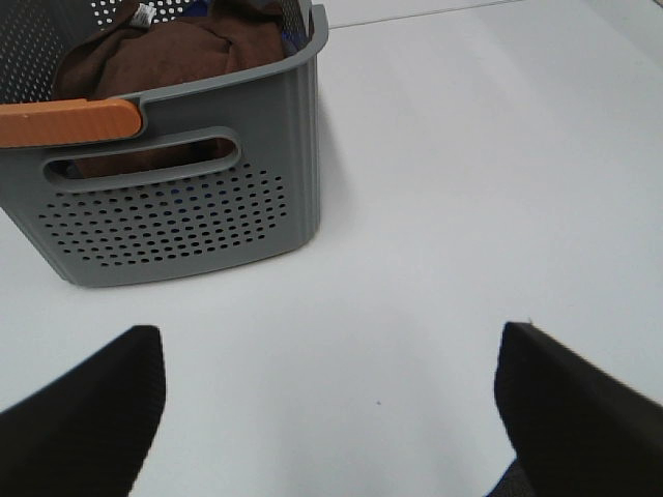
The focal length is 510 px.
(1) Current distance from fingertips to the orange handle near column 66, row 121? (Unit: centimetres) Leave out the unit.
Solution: 23.1
